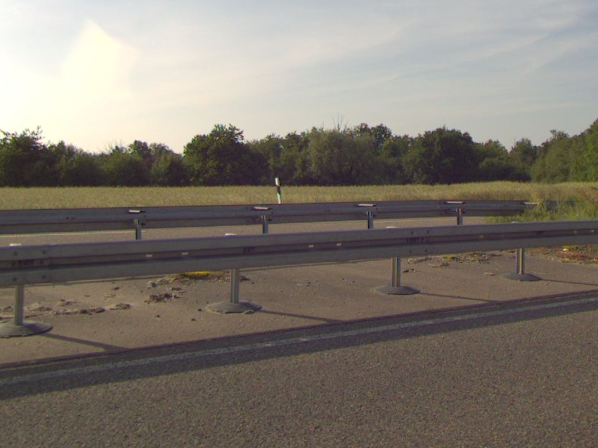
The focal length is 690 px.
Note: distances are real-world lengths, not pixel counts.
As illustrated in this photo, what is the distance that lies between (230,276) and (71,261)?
2647 millimetres

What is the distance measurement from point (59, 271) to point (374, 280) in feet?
11.6

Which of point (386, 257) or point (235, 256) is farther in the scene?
point (386, 257)

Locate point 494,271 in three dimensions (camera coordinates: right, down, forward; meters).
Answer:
(2.46, 0.56, 8.80)

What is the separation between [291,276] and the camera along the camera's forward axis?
8.27 meters

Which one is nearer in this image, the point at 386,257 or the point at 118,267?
the point at 118,267

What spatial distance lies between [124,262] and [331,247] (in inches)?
83.0

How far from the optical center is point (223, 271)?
682 cm

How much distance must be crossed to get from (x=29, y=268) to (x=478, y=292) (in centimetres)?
450

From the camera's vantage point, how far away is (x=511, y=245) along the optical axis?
893cm

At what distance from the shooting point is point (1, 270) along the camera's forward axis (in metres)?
5.41

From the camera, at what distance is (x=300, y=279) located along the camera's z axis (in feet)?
26.6

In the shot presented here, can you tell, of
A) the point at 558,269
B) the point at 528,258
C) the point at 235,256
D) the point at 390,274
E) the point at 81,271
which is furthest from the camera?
the point at 528,258

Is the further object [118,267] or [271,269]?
[271,269]

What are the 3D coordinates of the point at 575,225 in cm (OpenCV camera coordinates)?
(359, 1, 903)

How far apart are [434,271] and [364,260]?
1.04 meters

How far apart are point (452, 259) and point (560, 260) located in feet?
4.87

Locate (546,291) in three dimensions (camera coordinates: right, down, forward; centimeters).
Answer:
(269, 70, 762)

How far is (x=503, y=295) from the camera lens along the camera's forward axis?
734cm

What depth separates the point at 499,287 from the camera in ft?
25.4

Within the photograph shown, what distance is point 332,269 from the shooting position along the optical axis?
871 cm

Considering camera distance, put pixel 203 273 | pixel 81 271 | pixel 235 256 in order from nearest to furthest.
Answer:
pixel 81 271, pixel 235 256, pixel 203 273

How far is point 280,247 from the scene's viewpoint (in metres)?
6.73
